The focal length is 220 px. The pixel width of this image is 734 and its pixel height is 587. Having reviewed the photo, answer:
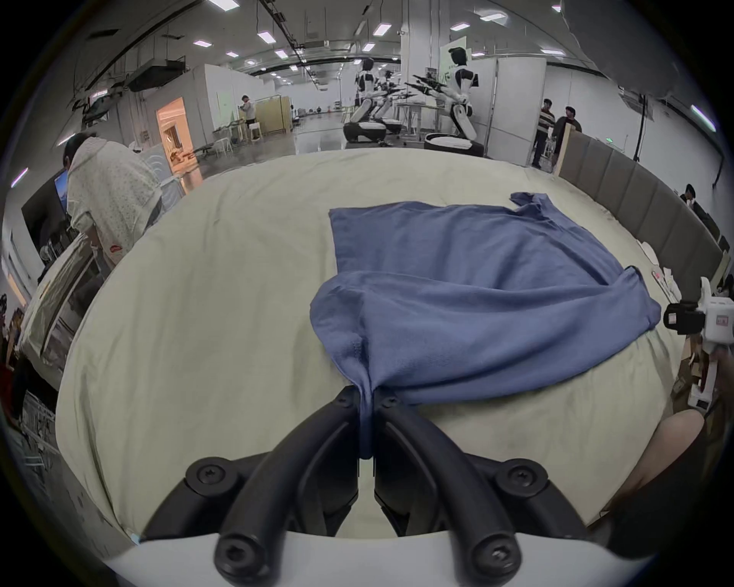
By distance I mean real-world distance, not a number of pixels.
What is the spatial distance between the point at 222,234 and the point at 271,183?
259mm

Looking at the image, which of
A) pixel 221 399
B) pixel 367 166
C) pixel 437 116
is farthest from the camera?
pixel 437 116

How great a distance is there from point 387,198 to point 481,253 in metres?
0.218

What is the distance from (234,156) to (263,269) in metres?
5.590

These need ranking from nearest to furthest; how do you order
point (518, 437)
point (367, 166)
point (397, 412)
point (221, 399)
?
point (397, 412) → point (518, 437) → point (221, 399) → point (367, 166)

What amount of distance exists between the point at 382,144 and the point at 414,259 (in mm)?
3516

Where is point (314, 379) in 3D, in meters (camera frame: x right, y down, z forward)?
(-0.044, 0.070, 0.167)

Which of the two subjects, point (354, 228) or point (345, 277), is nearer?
point (345, 277)

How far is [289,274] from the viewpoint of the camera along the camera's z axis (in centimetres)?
25.4

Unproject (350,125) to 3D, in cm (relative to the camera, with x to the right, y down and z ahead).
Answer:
(-27.7, -280.3, 288.8)

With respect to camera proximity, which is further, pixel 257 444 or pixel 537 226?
pixel 537 226

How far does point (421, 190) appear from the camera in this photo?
1.421 ft

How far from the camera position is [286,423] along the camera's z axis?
0.141 metres

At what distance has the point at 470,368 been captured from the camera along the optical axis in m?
0.140

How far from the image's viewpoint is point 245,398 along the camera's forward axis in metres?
0.152

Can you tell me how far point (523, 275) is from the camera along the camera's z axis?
0.225 metres

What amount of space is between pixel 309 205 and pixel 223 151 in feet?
21.773

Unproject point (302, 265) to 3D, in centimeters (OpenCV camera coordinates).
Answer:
(-8.3, -3.7, 26.5)

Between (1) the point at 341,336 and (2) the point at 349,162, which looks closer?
(1) the point at 341,336

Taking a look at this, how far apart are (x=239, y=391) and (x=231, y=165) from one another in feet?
14.901

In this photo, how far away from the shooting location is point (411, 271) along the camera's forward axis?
23.4cm

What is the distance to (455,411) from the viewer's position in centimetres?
14.1

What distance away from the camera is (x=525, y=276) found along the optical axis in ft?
0.735
